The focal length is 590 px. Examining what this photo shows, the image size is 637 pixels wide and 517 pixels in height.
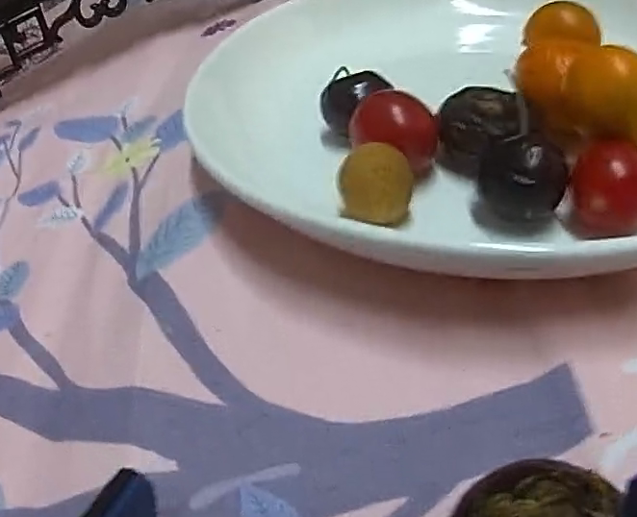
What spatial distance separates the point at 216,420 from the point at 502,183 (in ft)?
0.36

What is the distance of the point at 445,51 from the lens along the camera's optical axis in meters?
0.30

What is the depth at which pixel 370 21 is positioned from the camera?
313mm

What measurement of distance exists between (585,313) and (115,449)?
0.14 metres

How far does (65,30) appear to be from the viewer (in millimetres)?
365

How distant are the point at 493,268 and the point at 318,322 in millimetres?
58

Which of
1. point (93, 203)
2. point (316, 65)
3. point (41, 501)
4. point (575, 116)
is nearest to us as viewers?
point (41, 501)

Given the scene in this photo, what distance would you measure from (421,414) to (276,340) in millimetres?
50

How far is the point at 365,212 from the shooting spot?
0.19 meters

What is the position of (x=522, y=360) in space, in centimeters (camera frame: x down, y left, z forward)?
(2.8, -5.7, 15.7)

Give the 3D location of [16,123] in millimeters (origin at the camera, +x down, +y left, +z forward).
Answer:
(-89, 195, 339)

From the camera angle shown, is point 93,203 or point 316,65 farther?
point 316,65

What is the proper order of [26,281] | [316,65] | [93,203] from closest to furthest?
[26,281]
[93,203]
[316,65]

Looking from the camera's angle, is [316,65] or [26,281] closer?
[26,281]

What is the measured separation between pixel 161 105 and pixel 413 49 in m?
0.14

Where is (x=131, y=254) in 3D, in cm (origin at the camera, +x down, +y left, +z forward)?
(-0.2, 7.2, 21.9)

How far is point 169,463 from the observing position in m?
0.15

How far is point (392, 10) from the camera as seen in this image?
317mm

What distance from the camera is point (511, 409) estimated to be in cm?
14.7

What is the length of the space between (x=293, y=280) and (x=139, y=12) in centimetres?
37.6

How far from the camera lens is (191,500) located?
14.3 cm

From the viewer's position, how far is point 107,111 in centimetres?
32.2

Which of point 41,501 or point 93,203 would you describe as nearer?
point 41,501
